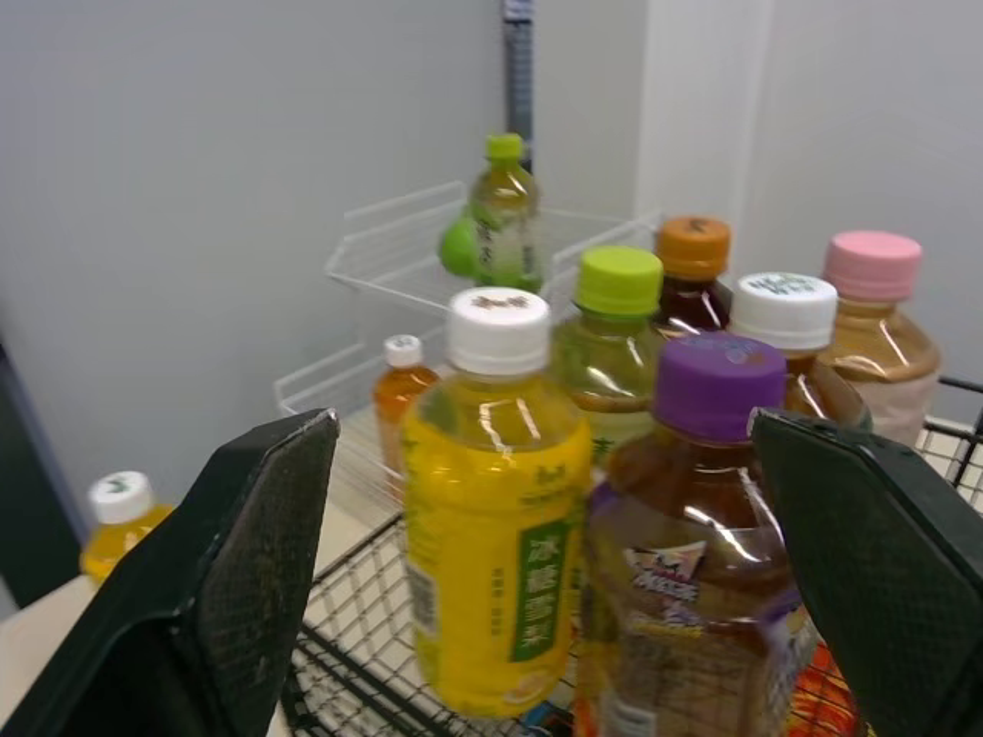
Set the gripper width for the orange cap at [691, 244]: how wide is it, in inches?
1 in
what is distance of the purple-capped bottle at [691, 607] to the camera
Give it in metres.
0.15 m
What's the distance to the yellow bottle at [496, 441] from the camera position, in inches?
7 in
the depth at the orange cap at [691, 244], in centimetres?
25 cm
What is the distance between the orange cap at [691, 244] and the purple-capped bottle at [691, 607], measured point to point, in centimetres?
15 cm
